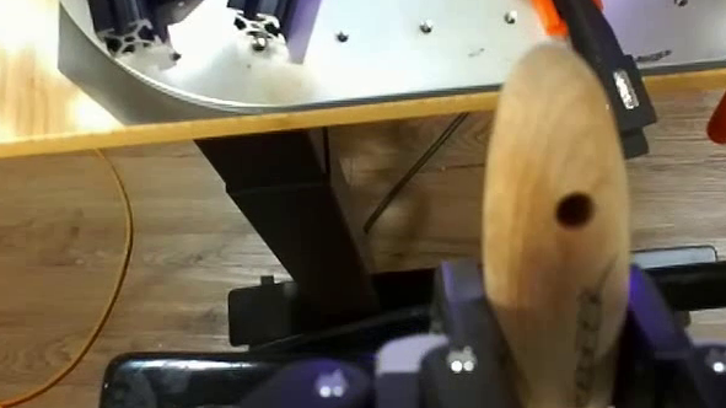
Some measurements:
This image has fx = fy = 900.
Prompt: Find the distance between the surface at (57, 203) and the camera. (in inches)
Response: Around 55.0 inches.

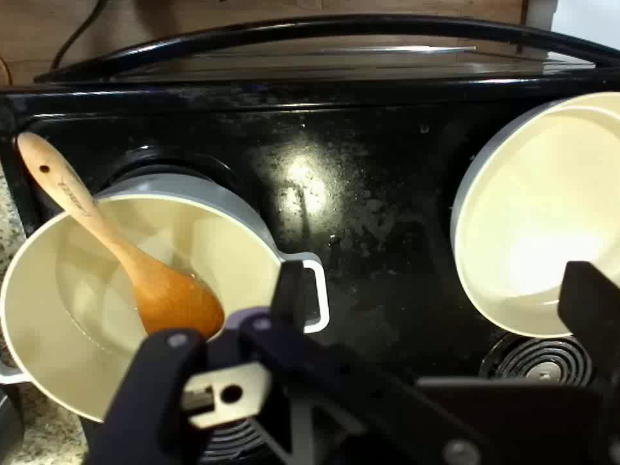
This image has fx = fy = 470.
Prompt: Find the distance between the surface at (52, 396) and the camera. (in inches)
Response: Around 17.5 inches.

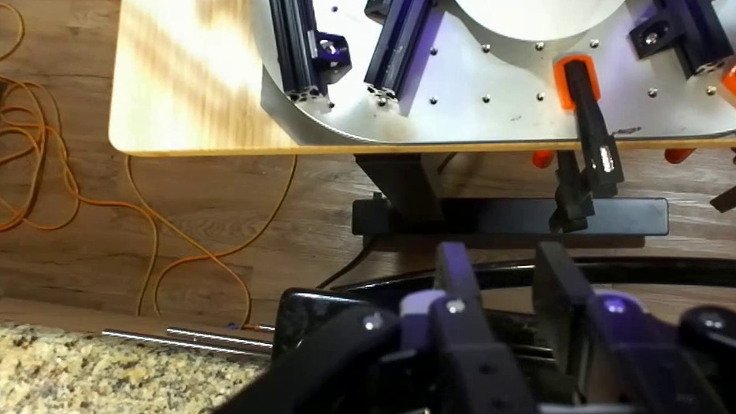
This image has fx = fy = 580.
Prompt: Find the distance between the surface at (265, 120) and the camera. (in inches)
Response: Around 18.7 inches.

